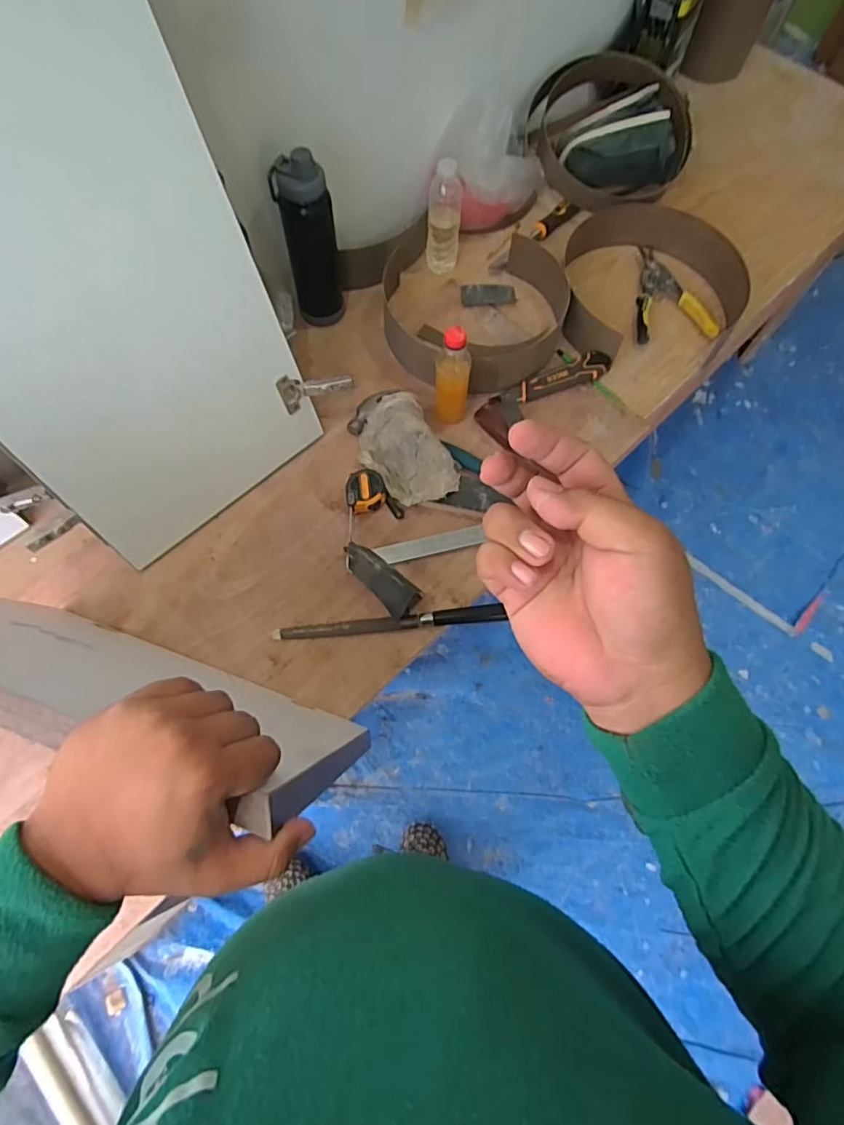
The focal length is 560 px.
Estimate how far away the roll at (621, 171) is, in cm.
112.4
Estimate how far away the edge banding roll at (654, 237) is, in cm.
99.9
